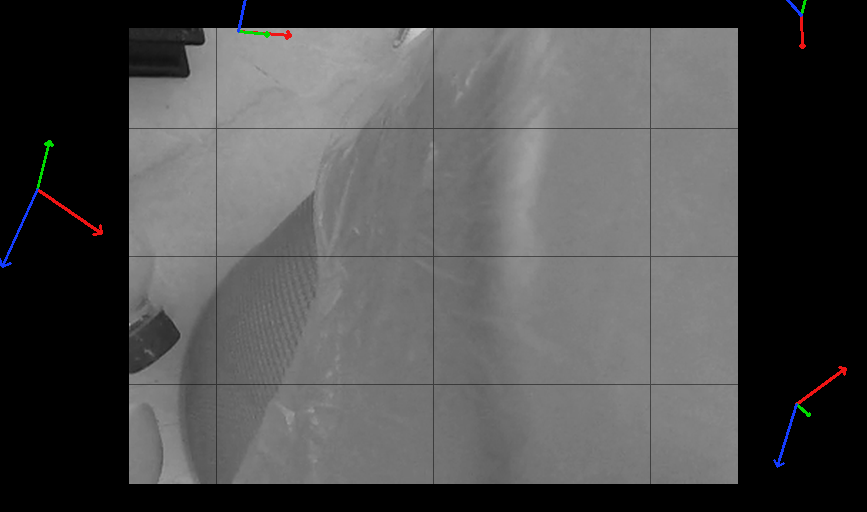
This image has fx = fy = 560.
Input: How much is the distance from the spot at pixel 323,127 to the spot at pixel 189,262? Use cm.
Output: about 13.0 centimeters
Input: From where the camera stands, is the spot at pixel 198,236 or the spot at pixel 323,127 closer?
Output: the spot at pixel 198,236
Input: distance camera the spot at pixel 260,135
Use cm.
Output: about 34.5 centimeters
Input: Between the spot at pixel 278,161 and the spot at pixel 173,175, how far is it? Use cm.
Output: about 6.5 centimeters
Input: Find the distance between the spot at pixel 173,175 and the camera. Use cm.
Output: about 30.9 centimeters
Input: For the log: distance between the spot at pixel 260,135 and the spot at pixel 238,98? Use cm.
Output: about 2.7 centimeters
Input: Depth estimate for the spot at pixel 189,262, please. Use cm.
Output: about 30.5 centimeters
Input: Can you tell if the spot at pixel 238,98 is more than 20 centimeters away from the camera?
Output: yes
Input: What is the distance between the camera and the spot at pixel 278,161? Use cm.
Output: about 34.9 centimeters
